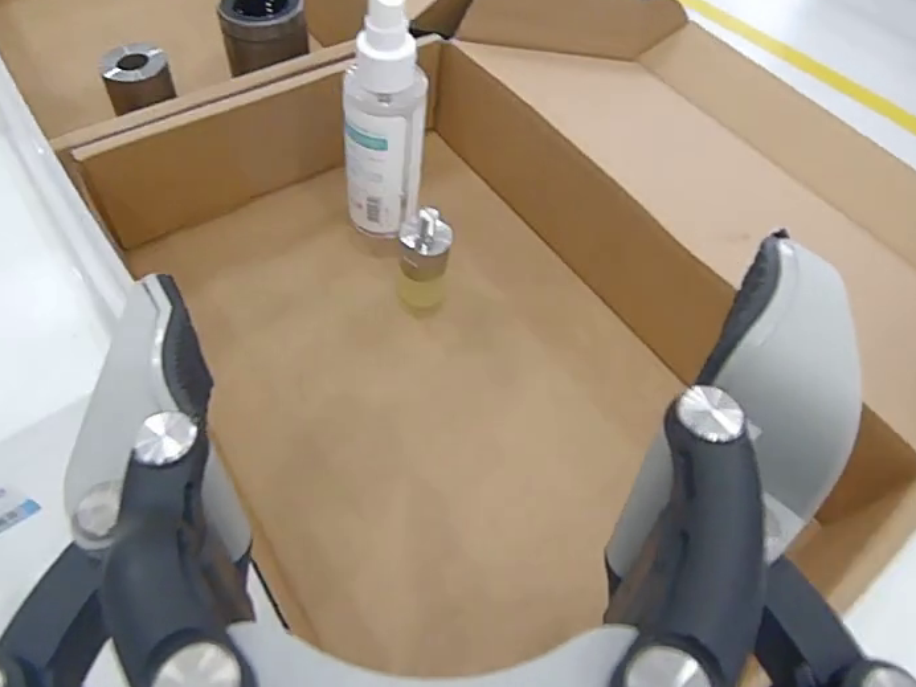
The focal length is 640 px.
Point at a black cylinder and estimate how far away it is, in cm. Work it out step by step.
Location: (262, 20)
Edges: (222, 34), (305, 18)
Apparent span = sqrt((305 - 222)^2 + (34 - 18)^2) = 85 px
True span ≈ 4.9 cm
Depth = focal length * true span / apparent span = 640 * 4.9 / 85 = 36.9 cm
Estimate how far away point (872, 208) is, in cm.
41.3
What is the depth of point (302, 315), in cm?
32.3
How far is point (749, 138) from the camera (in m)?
0.456
